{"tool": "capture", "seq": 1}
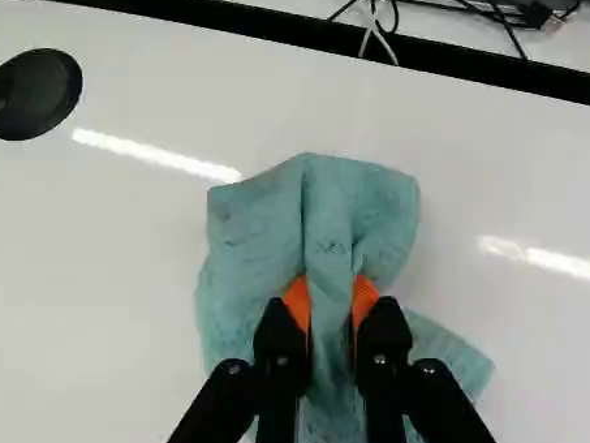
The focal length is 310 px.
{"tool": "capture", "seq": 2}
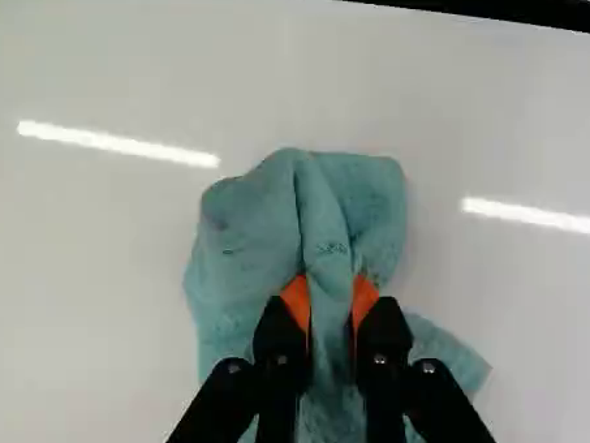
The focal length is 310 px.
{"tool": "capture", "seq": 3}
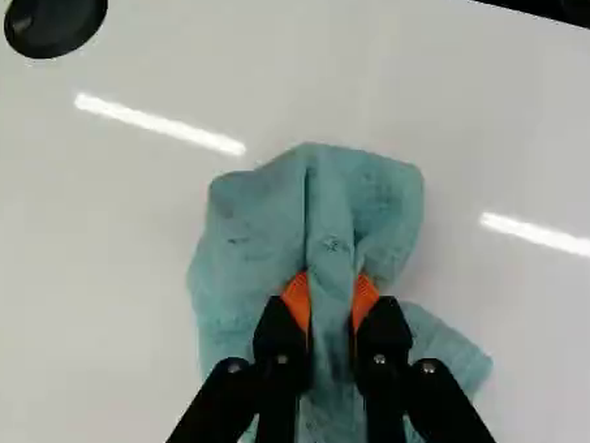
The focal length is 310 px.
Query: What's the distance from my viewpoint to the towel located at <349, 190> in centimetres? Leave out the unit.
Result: 18.0
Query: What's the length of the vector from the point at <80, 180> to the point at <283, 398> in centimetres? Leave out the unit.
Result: 22.5
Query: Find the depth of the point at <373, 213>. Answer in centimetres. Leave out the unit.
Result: 17.7
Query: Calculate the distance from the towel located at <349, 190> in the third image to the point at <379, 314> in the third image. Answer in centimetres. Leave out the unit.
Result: 7.9
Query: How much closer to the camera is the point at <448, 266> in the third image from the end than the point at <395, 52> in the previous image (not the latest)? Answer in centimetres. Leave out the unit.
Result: 3.7
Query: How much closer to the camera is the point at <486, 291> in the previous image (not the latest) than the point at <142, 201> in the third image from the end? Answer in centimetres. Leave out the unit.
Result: 4.9
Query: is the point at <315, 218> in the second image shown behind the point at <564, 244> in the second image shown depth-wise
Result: no
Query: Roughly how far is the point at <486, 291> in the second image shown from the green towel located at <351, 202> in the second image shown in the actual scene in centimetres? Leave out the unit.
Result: 11.3
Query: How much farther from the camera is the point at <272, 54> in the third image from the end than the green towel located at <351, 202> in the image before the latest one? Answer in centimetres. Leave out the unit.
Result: 8.6
